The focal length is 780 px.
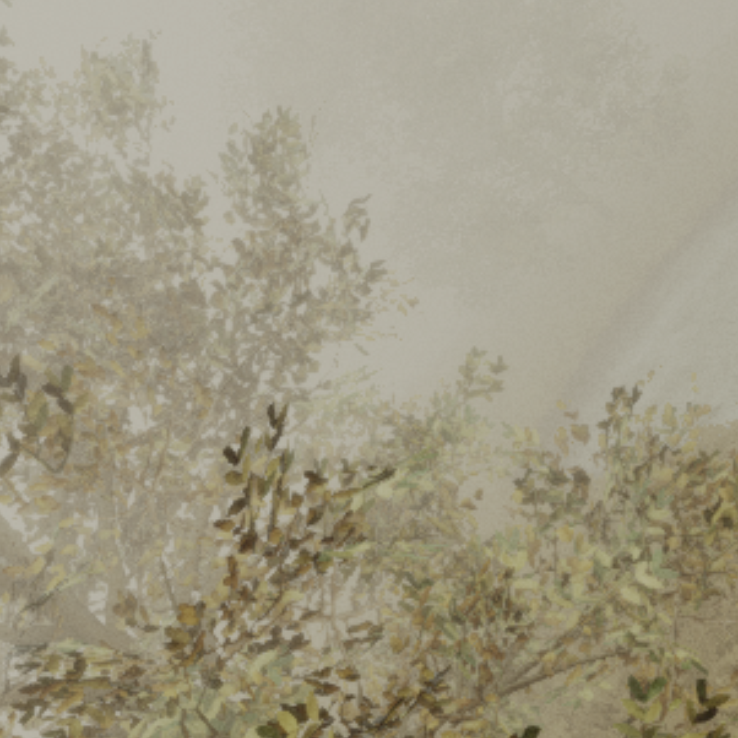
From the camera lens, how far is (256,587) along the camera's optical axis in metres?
5.16

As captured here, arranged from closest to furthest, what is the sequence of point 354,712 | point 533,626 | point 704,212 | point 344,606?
point 354,712 → point 533,626 → point 344,606 → point 704,212

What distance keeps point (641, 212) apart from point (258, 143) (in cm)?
2742

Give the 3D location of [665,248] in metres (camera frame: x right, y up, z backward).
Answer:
(8.90, 3.51, -27.15)

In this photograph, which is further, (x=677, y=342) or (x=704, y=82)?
(x=704, y=82)

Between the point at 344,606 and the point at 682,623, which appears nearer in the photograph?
the point at 682,623

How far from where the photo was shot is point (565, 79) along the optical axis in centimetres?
3050

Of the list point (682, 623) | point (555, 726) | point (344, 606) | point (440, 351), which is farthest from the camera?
point (440, 351)

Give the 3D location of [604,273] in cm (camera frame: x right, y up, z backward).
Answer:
(790, 311, -3006)

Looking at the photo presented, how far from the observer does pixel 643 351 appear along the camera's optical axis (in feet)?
73.5

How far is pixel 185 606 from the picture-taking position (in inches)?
111

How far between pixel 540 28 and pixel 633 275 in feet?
28.0

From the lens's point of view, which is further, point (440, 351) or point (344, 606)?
point (440, 351)

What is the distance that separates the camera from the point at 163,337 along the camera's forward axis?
7.99 m

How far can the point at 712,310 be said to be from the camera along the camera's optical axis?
21.0m

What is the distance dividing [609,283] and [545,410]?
543 cm

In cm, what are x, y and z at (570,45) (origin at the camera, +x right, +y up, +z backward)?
(674, 1129, -3130)

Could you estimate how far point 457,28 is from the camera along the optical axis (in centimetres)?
2733

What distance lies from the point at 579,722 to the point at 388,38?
79.6 feet
